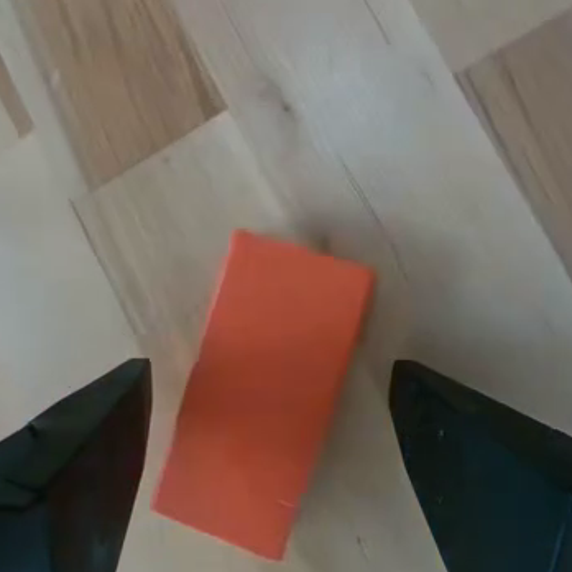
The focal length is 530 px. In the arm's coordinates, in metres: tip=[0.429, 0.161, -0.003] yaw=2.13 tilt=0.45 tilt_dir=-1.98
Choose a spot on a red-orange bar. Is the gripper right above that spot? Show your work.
Red-orange bar: pixel (267, 396)
Going straight down, the gripper lands at: (281, 387)
Offset right in the image: about -0.001 m
Offset up in the image: about 0.000 m
Image right, in the arm's axes = (cos(yaw), sin(yaw)) = (cos(2.13), sin(2.13)) = (-0.531, 0.848)
Image up, in the arm's axes = (-sin(yaw), cos(yaw)) = (-0.848, -0.531)
Move = offset right * image right + offset up * image up = -0.001 * (-0.531, 0.848) + 0.000 * (-0.848, -0.531) = (0.001, -0.001) m
Target = tip + move = (0.429, 0.161) + (0.001, -0.001) = (0.430, 0.160) m
Distance to move = sqrt(0.001^2 + (-0.001)^2) = 0.001 m
Lined up (within 0.02 m)? 0.001 < 0.02, so yes
